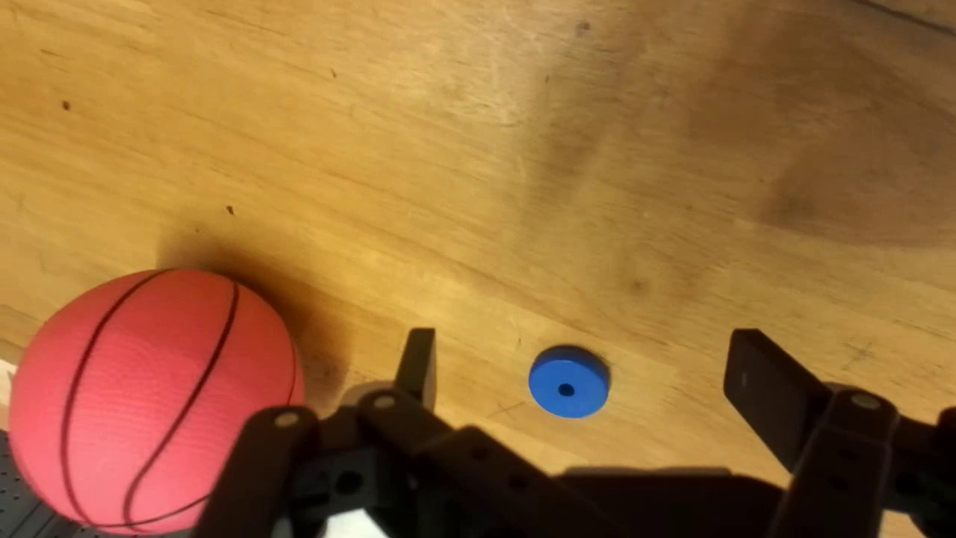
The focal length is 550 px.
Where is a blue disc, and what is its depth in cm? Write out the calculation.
Position in the image: (582, 385)
Edge pixels: (529, 373), (609, 389)
Span in the image = √((609 − 529)² + (389 − 373)²) = 82 px
True span ≈ 3.8 cm
Distance from the camera = focal length × true span / span in the image = 550 × 3.8 / 82 = 25.5 cm
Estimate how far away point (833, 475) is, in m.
0.085
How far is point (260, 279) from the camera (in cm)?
29.3
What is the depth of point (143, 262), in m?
0.310
